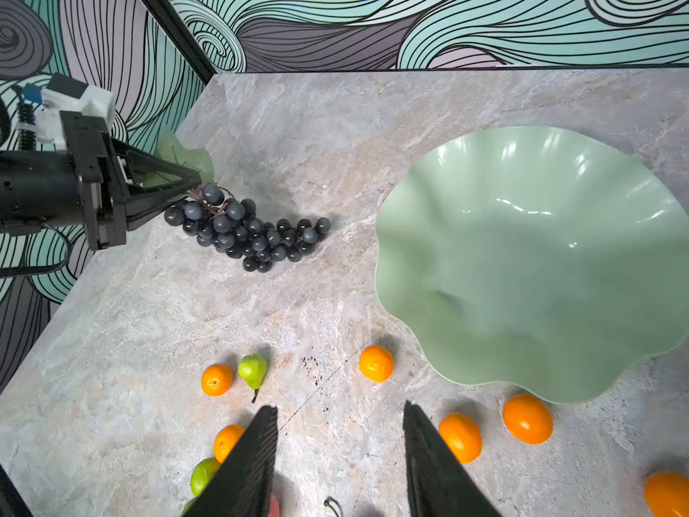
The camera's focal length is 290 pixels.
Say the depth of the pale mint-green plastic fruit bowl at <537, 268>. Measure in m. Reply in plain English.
The distance from the camera to the pale mint-green plastic fruit bowl at <537, 268> comes out to 0.284 m.
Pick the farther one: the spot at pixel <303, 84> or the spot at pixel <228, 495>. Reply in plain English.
In terms of distance to the camera, between the spot at pixel <303, 84> and the spot at pixel <228, 495> the larger belongs to the spot at pixel <303, 84>.
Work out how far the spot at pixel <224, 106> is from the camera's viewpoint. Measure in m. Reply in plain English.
The spot at pixel <224, 106> sits 0.564 m from the camera.
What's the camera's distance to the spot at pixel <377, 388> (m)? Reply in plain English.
From where the picture was taken, the spot at pixel <377, 388> is about 0.287 m away.
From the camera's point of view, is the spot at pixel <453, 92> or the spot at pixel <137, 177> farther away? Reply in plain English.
Between the spot at pixel <453, 92> and the spot at pixel <137, 177>, the one that lies farther from the camera is the spot at pixel <453, 92>.
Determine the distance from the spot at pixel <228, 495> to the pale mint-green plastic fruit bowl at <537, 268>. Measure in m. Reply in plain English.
The direct distance between the spot at pixel <228, 495> and the pale mint-green plastic fruit bowl at <537, 268> works out to 0.309 m.
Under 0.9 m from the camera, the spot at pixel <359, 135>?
Yes.
